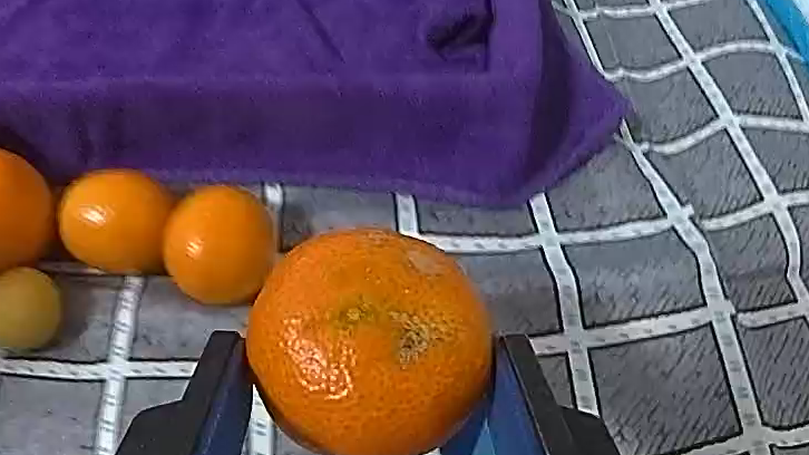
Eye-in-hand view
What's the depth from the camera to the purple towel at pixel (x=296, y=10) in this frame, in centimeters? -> 27.7
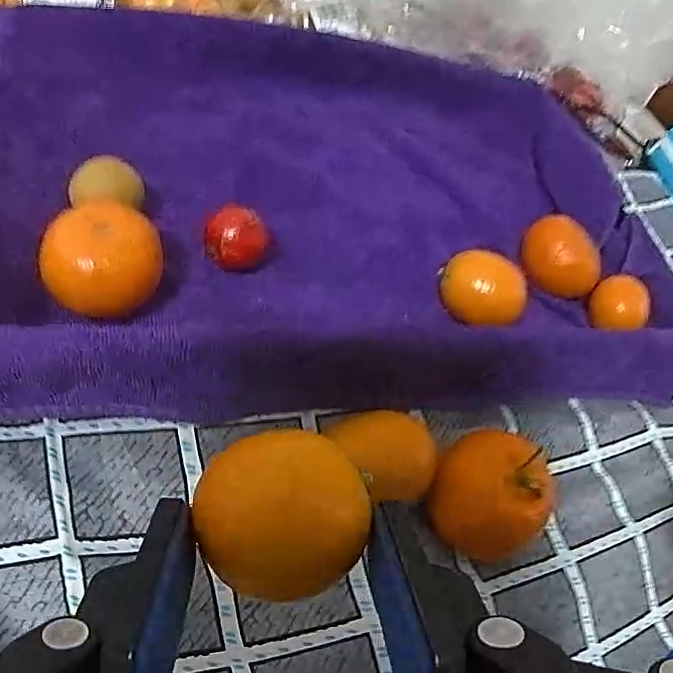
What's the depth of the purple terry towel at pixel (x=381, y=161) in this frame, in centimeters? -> 30.3
